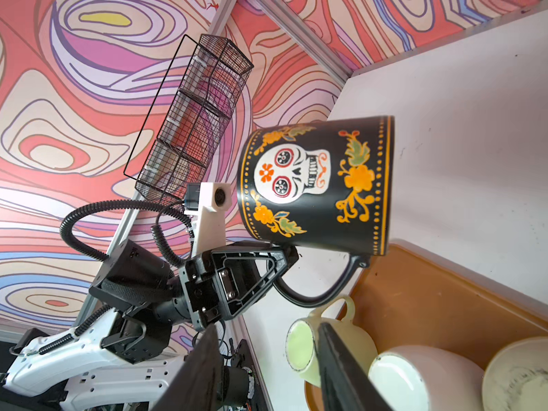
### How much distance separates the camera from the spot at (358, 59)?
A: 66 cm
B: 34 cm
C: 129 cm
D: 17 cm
A: 66 cm

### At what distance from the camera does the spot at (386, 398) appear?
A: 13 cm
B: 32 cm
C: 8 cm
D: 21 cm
D: 21 cm

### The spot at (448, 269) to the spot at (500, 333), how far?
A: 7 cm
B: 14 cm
A: 7 cm

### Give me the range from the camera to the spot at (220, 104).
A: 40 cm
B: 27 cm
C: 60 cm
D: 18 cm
C: 60 cm

